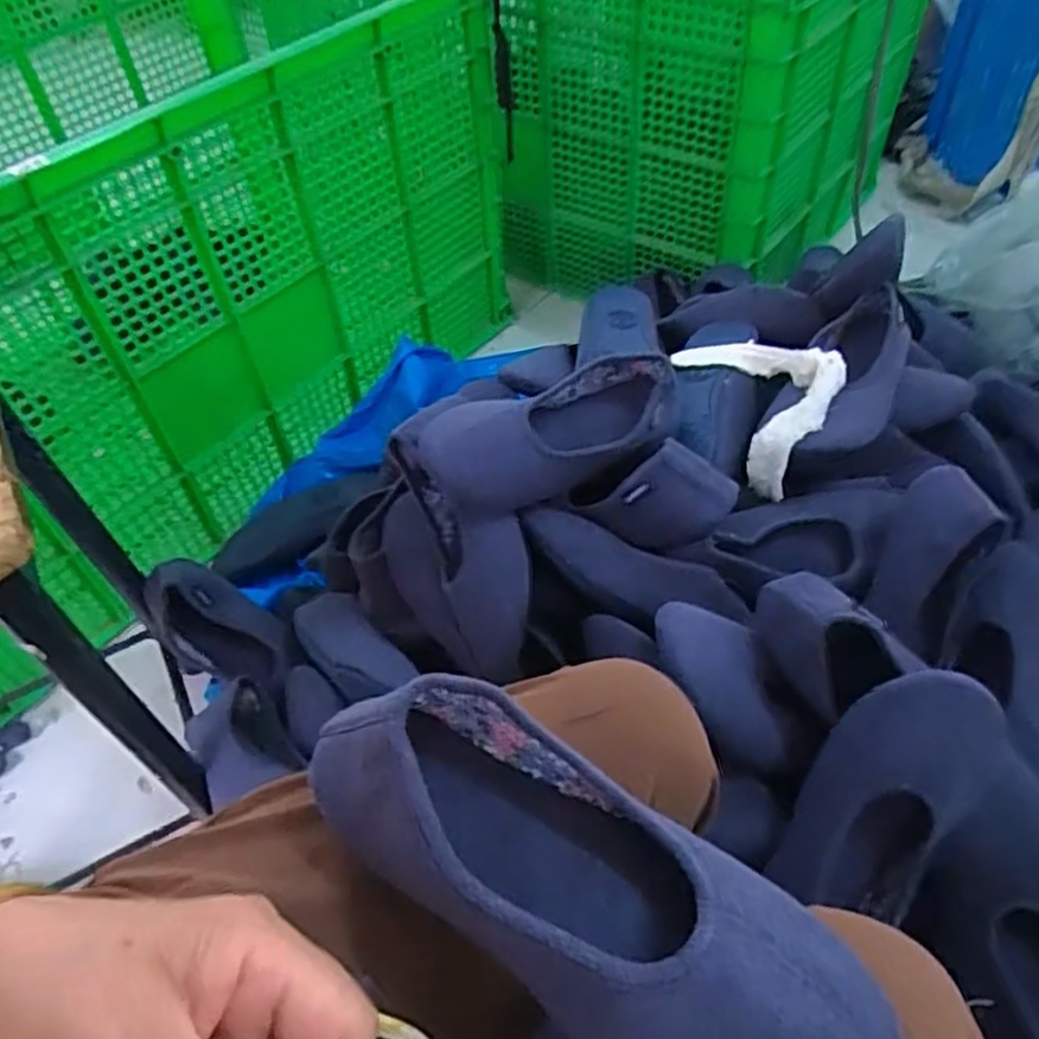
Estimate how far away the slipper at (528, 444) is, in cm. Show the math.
Opposite edges: (417, 462), (672, 393)
Physical size parallel to the image plane ≈ 23.1 cm
Size in the image = √((672 − 417)² + (462 − 393)²) = 264 px
Focal length ≈ 790 px
Depth = focal length × physical size ÷ size in the image = 790 × 23.1 ÷ 264 = 69.1 cm
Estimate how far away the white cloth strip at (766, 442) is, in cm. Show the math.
Opposite edges: (670, 362), (846, 363)
Physical size parallel to the image plane ≈ 17.1 cm
Size in the image = √((846 − 670)² + (363 − 362)²) = 176 px
Depth = focal length × physical size ÷ size in the image = 790 × 17.1 ÷ 176 = 76.8 cm
